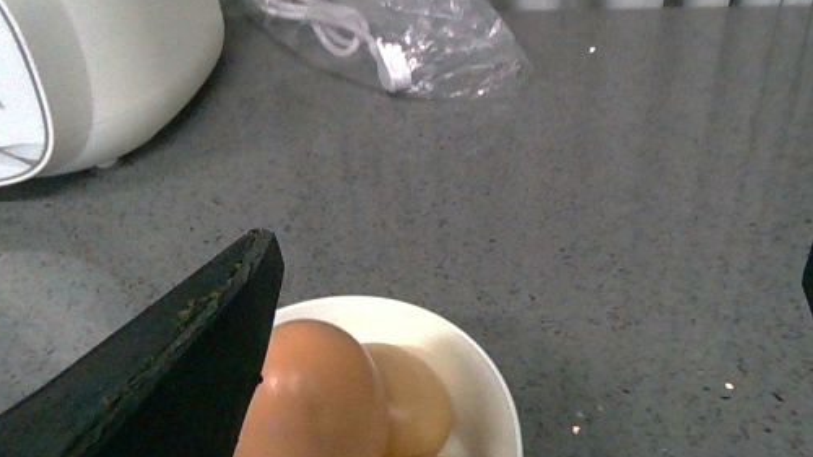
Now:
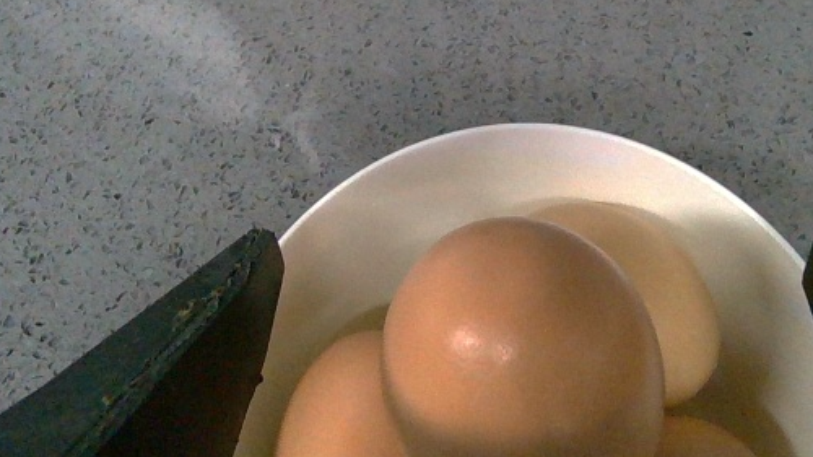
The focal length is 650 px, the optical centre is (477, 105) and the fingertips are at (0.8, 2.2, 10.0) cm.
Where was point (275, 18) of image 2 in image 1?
[157, 265]
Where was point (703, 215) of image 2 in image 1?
[441, 343]
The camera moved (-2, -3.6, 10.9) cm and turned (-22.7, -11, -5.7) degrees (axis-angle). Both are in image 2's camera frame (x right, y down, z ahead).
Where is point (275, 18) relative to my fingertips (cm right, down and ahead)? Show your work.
Match in image 1: (157, 265)
Lens distortion: small
Corrected for the turn = (157, 265) rotated by (22.7, 11, 5.7) degrees = (303, -23)
Parallax in y = -23 - 18 = -41 px
Pixels from centre = -23 - 105 = -128 px
Depth = (focal length * move down - pixels from centre * move ahead) / parallax = (650 * (-3.6) - (-128) * 10.9) / (-41) = (-2340 - (-1395.2)) / (-41) = -944.8 / (-41) = 23.0 cm
Right of the camera = (x - centre x) * depth / focal length = (275 - 477) * 23.0 / 650 = -7.1 cm
Down from the camera = (y - centre y) * depth / focal length = (18 - 105) * 23.0 / 650 = -3.1 cm
From the fingertips = (right, down, depth) - fingertips = (-7.1, -3.1, 23.0) - (0.8, 2.2, 10.0) = (-7.9, -5.3, 13.0) cm
Would closing now pinch that exact spot? no
